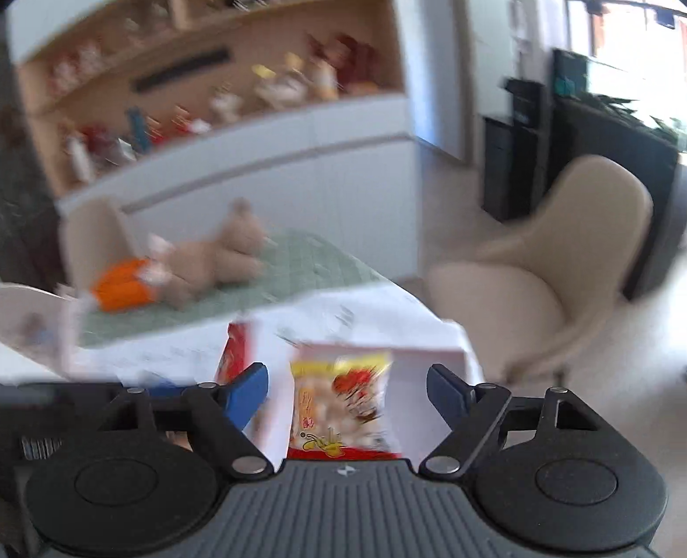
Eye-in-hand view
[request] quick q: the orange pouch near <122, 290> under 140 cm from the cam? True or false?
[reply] true
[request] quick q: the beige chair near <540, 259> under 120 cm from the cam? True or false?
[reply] true
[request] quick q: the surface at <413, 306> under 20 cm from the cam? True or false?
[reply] false
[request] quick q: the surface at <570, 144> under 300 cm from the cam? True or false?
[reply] true
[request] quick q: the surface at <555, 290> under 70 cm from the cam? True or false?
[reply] false
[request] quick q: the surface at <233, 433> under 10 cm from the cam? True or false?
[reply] true
